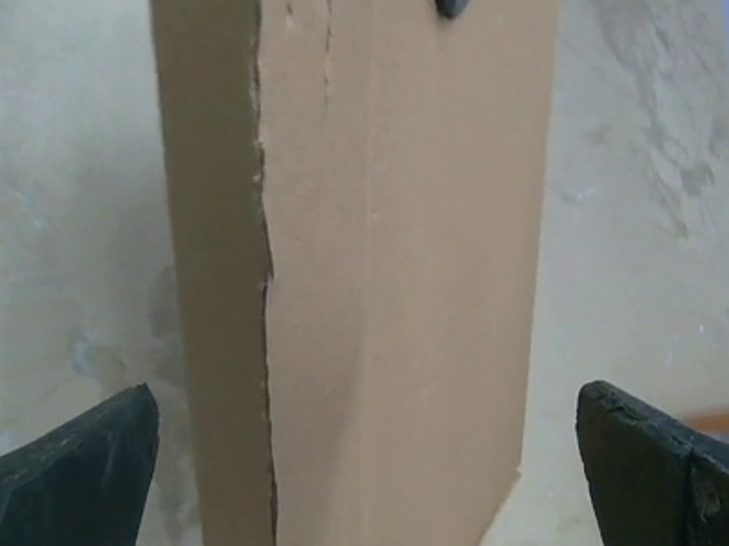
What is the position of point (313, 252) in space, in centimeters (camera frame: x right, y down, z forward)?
(-1.1, -0.4, 15.1)

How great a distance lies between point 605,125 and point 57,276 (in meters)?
0.41

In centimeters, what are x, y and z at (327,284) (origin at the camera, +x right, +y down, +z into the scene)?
(-0.8, 0.3, 15.9)

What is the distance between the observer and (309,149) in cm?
14.5

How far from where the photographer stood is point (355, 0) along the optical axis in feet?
0.51

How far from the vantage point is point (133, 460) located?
0.447 ft

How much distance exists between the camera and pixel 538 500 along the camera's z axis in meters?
0.45

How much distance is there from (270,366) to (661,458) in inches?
2.87

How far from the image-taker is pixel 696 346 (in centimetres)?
56.0

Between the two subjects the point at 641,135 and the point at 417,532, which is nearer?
the point at 417,532

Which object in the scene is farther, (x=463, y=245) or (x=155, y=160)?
(x=155, y=160)

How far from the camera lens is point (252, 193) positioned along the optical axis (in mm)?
131

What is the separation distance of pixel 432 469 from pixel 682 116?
1.572ft

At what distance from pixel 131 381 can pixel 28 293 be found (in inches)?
2.38

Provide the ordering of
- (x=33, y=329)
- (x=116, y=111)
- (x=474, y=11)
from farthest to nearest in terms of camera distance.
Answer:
(x=116, y=111) → (x=33, y=329) → (x=474, y=11)

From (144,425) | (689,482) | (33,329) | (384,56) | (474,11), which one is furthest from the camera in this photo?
(33,329)

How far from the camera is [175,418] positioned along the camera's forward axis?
1.126ft

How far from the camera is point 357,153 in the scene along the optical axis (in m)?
0.17

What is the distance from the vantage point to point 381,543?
21.6 cm

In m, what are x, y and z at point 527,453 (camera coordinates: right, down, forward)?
(0.103, 0.114, 0.450)

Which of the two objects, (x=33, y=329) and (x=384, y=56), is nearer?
(x=384, y=56)

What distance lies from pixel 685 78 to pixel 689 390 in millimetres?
271

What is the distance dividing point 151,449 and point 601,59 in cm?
52.3
